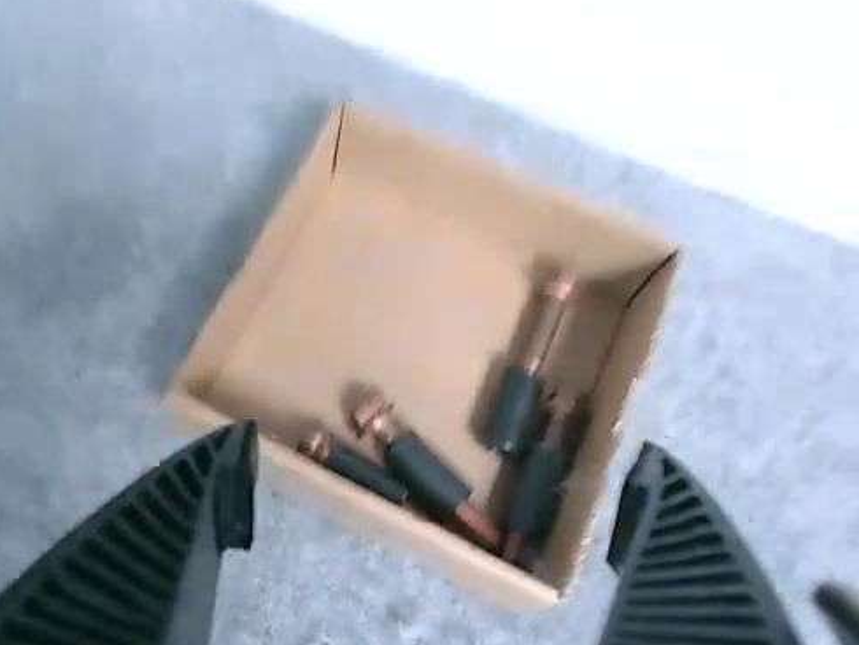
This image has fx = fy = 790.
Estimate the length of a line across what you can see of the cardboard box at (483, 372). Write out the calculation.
Real size ≈ 15.5 cm
Endpoints: (249, 255), (617, 439)
Size in pixels = sqrt((617 - 249)^2 + (439 - 255)^2) = 411 px
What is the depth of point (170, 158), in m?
0.385
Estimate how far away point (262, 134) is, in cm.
39.4
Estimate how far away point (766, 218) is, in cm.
38.7
